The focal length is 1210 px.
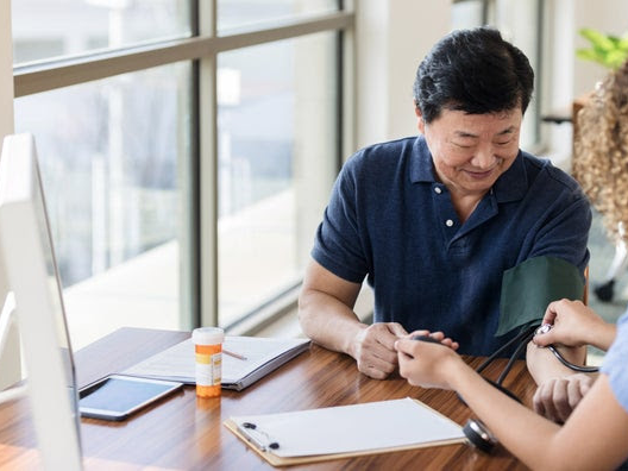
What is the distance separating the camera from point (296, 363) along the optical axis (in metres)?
2.05

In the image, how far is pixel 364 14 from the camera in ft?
14.5

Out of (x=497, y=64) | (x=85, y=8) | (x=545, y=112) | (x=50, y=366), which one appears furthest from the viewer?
(x=545, y=112)

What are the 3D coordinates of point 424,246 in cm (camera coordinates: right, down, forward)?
(21, 2, 225)

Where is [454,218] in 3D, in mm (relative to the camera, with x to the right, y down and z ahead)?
(261, -32, 2227)

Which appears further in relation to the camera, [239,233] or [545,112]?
[545,112]

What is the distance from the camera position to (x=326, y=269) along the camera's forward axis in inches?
90.3

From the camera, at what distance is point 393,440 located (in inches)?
65.5

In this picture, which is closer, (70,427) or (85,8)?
(70,427)

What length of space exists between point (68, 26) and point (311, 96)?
4.92 feet

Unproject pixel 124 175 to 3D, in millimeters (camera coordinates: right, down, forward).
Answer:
(-504, -160, 3232)

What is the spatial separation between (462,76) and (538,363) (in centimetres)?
52

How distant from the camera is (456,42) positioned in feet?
6.93

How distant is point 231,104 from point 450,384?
2216mm

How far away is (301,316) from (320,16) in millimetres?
2156

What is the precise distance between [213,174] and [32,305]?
8.00ft

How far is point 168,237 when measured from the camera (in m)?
3.49

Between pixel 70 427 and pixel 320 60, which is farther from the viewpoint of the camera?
pixel 320 60

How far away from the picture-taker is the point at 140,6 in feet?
10.5

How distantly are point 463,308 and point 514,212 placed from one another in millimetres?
201

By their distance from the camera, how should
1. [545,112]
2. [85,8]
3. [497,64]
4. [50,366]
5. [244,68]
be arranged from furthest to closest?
1. [545,112]
2. [244,68]
3. [85,8]
4. [497,64]
5. [50,366]

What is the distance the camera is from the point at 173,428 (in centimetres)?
174

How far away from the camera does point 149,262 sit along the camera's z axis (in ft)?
11.2
